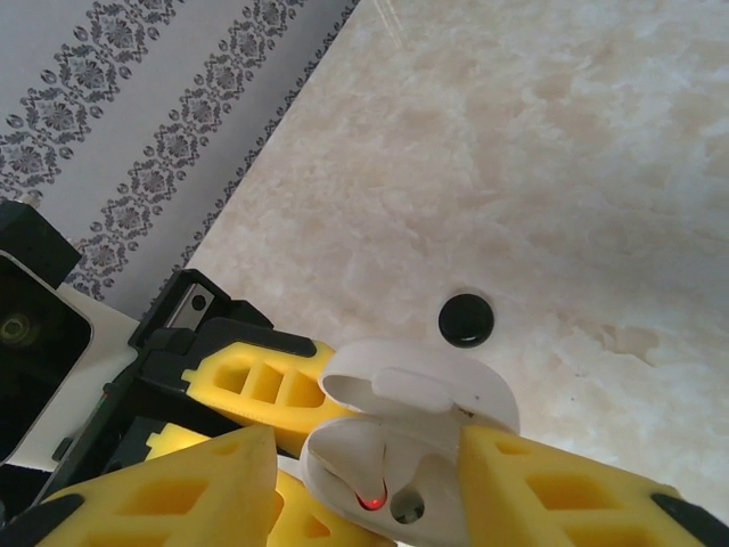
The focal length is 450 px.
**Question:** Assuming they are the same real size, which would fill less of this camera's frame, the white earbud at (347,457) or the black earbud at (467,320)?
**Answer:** The black earbud

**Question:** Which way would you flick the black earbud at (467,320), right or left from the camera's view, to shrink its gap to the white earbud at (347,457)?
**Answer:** Left

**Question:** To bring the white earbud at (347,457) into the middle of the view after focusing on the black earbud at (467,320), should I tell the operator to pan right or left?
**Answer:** Left

